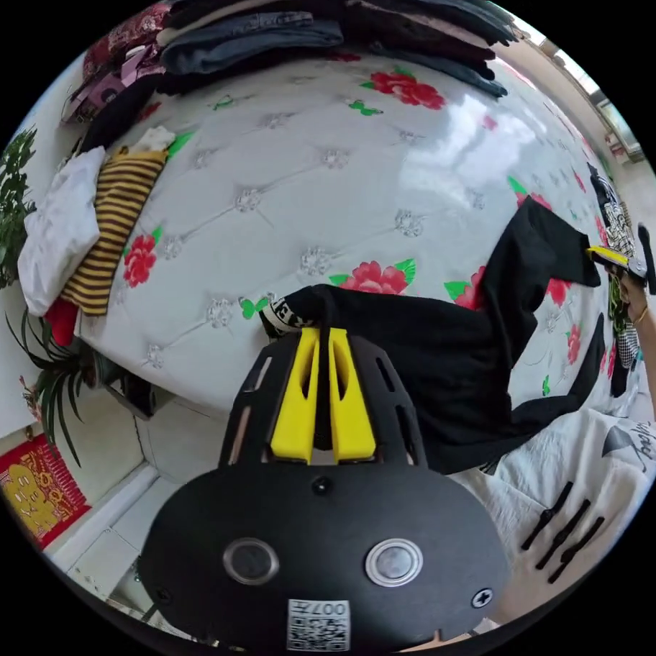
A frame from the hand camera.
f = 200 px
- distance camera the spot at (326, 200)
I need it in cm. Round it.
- 20 cm.
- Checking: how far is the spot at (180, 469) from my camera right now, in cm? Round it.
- 103 cm.
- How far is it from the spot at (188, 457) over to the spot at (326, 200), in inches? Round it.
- 65 in.
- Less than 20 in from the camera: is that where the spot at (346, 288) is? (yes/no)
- Yes.
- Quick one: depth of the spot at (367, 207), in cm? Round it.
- 20 cm.
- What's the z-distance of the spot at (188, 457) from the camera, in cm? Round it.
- 103 cm.
